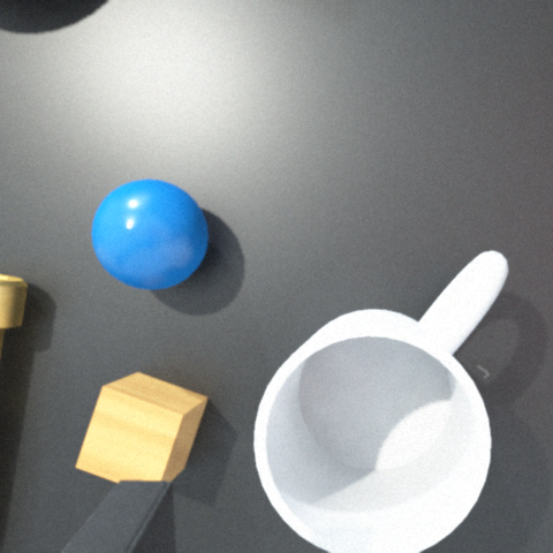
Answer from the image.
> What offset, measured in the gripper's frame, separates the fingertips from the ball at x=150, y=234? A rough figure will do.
Move the gripper 79 millimetres left, 42 millimetres up and 108 millimetres forward.
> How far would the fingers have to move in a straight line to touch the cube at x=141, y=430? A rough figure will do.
137 millimetres, roughly.
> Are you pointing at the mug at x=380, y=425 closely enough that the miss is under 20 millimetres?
no
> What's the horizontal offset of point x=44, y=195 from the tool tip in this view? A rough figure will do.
It comes to 141 millimetres left.
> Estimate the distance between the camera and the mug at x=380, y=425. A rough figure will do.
Estimated at 245 millimetres.
